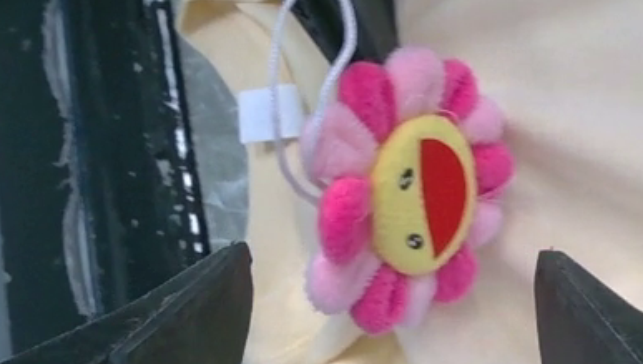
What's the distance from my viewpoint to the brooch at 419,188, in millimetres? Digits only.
172
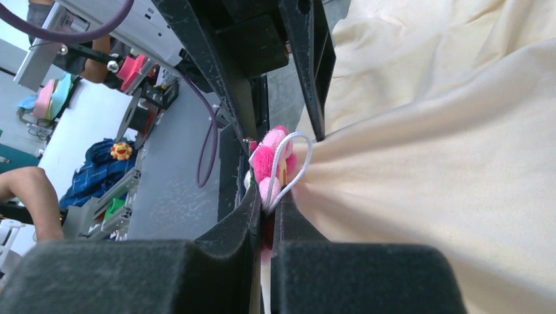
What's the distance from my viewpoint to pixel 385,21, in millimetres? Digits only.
375
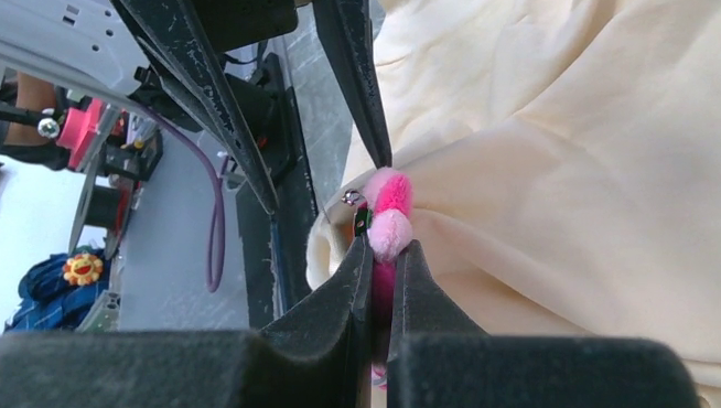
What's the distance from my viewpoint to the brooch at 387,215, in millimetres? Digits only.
135
